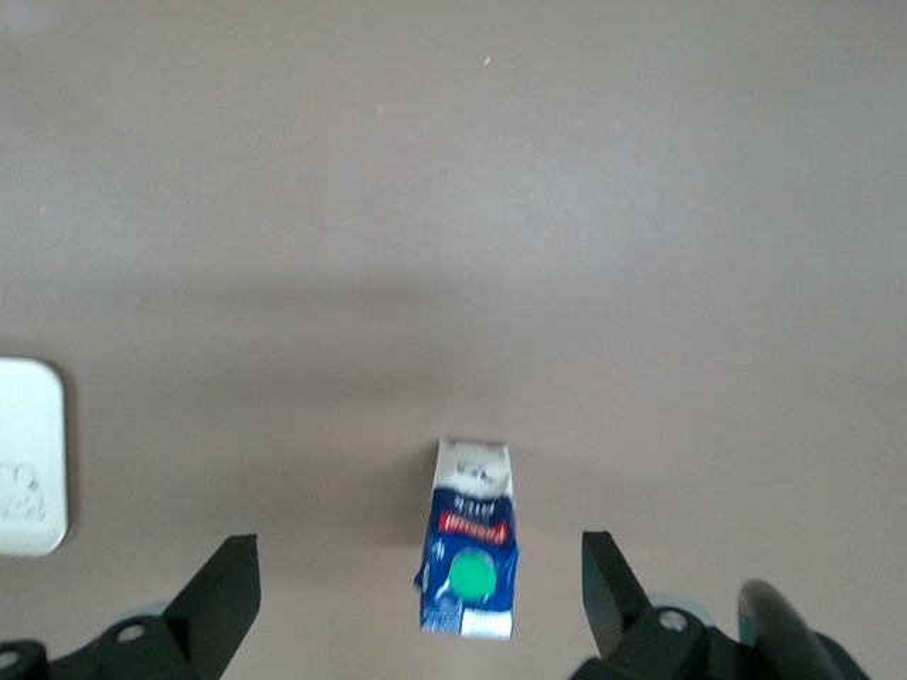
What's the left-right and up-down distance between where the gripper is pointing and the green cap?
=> 2.6 cm right and 14.4 cm down
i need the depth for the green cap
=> 40.6 cm
